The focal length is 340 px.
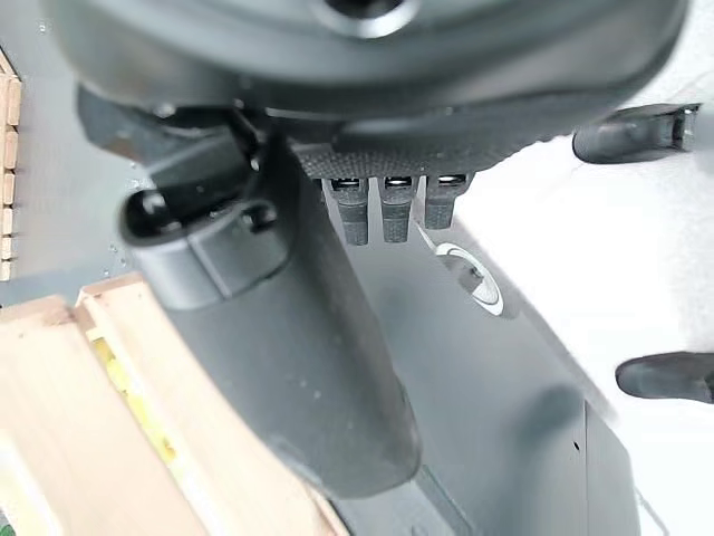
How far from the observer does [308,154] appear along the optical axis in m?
0.072

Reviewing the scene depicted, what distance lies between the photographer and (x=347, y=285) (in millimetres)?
73

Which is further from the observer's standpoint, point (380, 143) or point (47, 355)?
point (47, 355)

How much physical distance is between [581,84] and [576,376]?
61.7 centimetres

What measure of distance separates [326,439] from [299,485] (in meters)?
0.251

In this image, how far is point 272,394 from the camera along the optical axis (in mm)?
69

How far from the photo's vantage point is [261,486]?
27.2 centimetres

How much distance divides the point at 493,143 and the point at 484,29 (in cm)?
2.6

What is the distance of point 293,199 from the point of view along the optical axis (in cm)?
6.1

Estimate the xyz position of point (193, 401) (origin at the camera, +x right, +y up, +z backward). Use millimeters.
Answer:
(-127, -97, -271)

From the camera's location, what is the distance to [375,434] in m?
0.087

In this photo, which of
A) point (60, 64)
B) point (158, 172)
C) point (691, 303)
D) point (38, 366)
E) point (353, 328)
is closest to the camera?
point (158, 172)

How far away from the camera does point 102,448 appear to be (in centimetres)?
22.4

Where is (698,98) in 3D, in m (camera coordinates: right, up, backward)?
(0.410, 0.214, -0.383)

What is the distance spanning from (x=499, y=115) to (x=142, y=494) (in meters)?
0.291

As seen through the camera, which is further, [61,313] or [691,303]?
[691,303]

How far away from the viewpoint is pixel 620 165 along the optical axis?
1.452ft

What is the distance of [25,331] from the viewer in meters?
0.231

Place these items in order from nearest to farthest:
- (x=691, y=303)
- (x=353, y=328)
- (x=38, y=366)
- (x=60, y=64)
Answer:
(x=353, y=328), (x=38, y=366), (x=60, y=64), (x=691, y=303)

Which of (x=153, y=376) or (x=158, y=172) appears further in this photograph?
(x=153, y=376)

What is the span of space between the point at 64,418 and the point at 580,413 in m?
0.617

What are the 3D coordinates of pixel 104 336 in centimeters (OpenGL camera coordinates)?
(-18.7, -4.3, -25.6)

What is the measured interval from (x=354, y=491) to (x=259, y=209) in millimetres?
83
